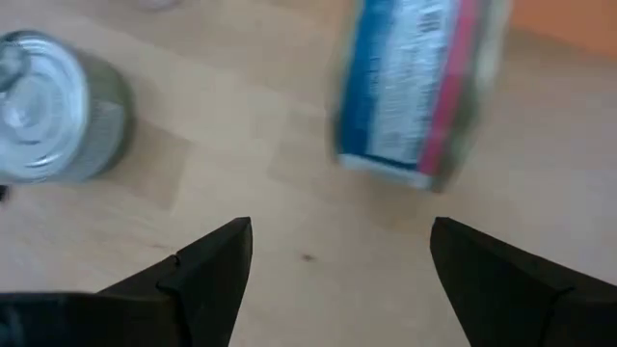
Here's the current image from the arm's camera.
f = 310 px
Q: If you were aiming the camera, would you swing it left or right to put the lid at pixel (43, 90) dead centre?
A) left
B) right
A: A
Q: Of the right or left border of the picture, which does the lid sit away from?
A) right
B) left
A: A
